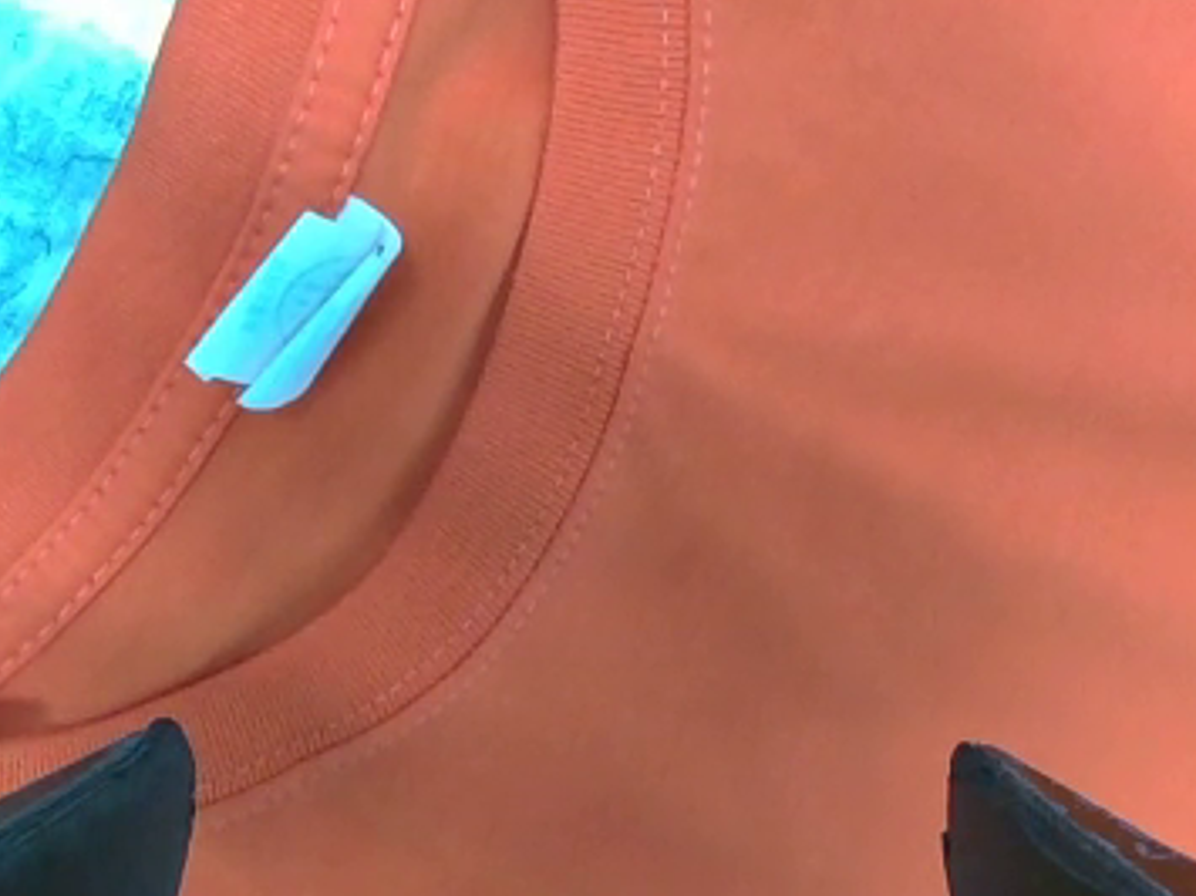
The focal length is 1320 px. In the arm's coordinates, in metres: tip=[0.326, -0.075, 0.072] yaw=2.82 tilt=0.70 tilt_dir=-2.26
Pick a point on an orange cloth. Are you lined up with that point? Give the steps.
Orange cloth: pixel (1049, 281)
Where the gripper would land if lowered straight down: (469, 635)
Error right in the picture ~ 0.095 m
Error up in the picture ~ 0.054 m
Picture right, in the arm's axes = (cos(yaw), sin(yaw)) = (cos(2.82), sin(2.82)) = (-0.949, 0.316)
Picture up, in the arm's axes = (-sin(yaw), cos(yaw)) = (-0.316, -0.949)
Move = error right * picture right + error up * picture up = 0.095 * (-0.949, 0.316) + 0.054 * (-0.316, -0.949) = (-0.107, -0.021) m
Goal = tip + move = (0.326, -0.075) + (-0.107, -0.021) = (0.219, -0.096) m
Length of the move = sqrt((-0.107)**2 + (-0.021)**2) = 0.109 m
Lined up (within 0.02 m)? 0.109 >= 0.02, so no
